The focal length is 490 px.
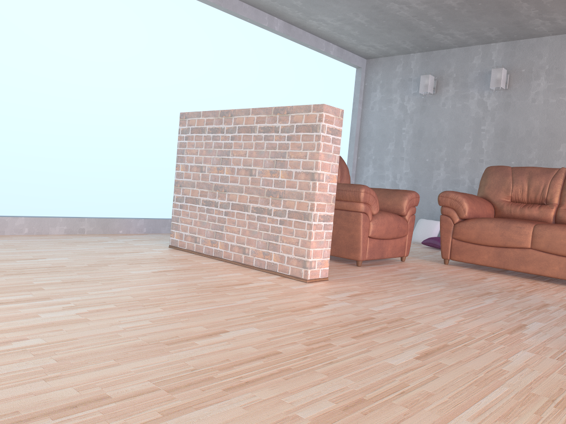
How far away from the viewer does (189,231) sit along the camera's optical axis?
12.1ft

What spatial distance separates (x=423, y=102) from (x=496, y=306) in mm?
4198

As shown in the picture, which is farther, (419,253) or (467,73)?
(467,73)

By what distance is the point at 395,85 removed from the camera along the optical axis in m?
6.65

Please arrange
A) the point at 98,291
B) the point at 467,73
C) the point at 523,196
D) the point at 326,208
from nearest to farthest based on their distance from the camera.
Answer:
the point at 98,291, the point at 326,208, the point at 523,196, the point at 467,73

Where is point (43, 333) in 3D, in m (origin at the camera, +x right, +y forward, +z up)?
(-0.79, 1.62, -0.40)

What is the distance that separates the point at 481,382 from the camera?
1.53 metres

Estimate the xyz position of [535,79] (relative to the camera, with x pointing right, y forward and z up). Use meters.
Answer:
(2.82, 5.47, 1.48)

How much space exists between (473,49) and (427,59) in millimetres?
600

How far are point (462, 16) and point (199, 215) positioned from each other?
3505 mm

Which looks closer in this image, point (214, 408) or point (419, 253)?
point (214, 408)

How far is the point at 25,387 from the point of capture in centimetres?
121

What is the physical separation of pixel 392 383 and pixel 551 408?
0.44 m

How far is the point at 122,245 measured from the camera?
3710 mm

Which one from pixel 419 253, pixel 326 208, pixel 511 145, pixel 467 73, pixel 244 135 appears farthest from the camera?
pixel 467 73

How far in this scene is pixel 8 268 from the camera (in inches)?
101

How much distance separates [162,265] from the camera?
3037 millimetres

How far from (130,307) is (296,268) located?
3.86ft

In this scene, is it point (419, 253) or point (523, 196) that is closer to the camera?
point (523, 196)

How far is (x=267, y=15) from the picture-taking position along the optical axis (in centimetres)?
548

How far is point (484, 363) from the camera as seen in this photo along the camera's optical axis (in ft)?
5.64

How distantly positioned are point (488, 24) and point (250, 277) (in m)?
4.05

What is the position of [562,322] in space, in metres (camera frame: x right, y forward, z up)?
(1.42, 2.48, -0.56)
